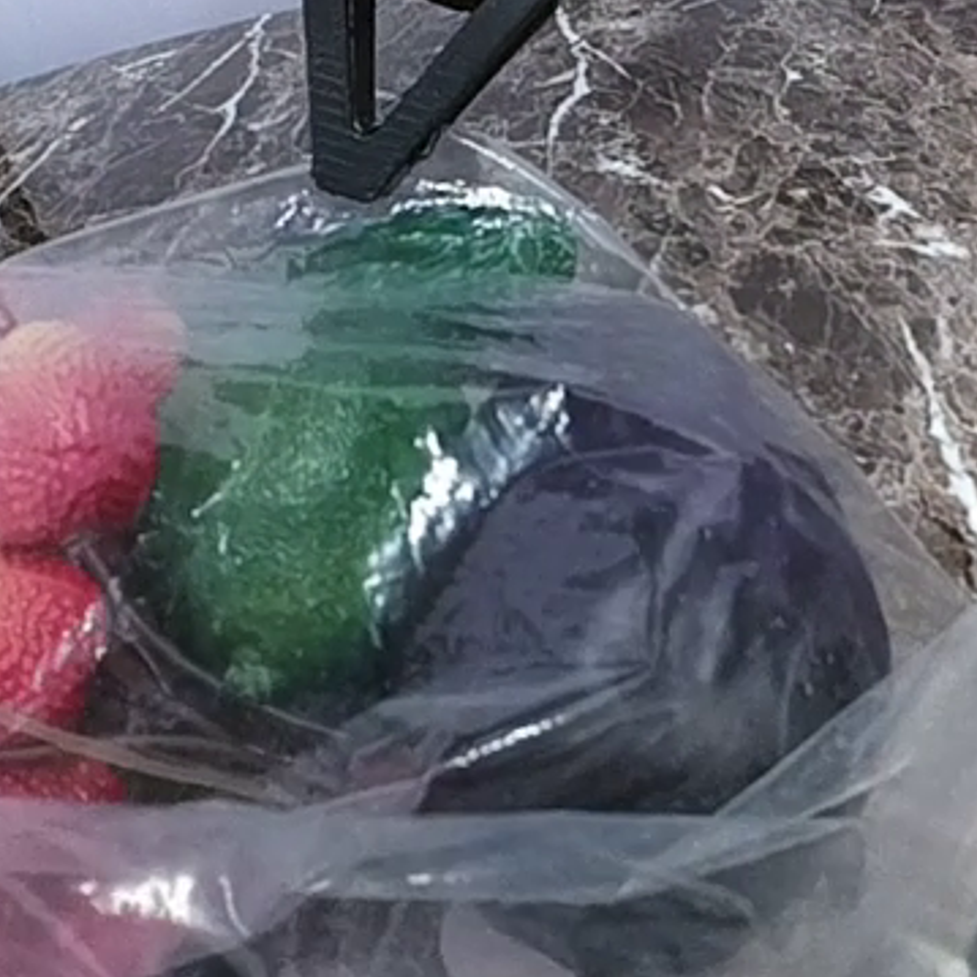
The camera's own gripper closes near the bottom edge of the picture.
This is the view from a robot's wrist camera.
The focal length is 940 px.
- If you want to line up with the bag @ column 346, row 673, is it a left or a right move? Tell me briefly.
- Left, that's it.
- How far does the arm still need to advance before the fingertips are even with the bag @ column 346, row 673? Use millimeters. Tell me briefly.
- Around 51 mm forward.
